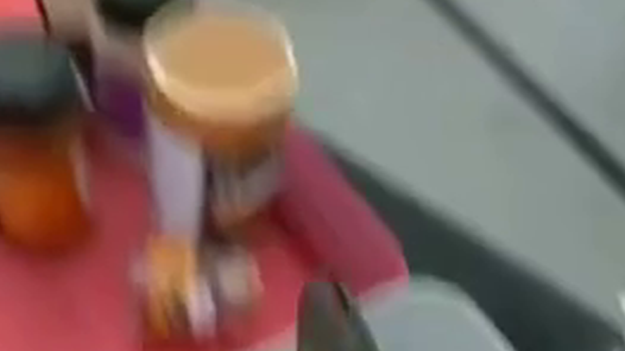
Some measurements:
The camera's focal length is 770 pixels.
Q: What's the camera depth reading for the tan-lidded jar at 219,77 in centimeters?
A: around 30 centimetres
Q: Which is closer to the camera if you compare the dark-lidded orange jar at 29,136 and pixel 559,58?
A: the dark-lidded orange jar at 29,136
Q: what is distance of pixel 77,48 to the camera
Use centimeters.
A: around 38 centimetres
